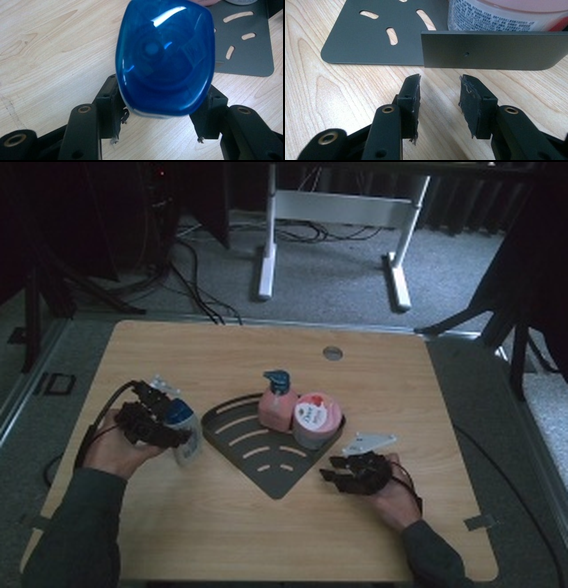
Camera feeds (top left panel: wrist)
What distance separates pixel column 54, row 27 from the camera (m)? 0.228
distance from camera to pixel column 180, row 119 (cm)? 20.2
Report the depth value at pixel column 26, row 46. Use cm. 22.0
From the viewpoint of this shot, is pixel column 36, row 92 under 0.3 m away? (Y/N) Y
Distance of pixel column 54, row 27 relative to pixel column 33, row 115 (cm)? 13.6
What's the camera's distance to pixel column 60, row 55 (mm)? 218
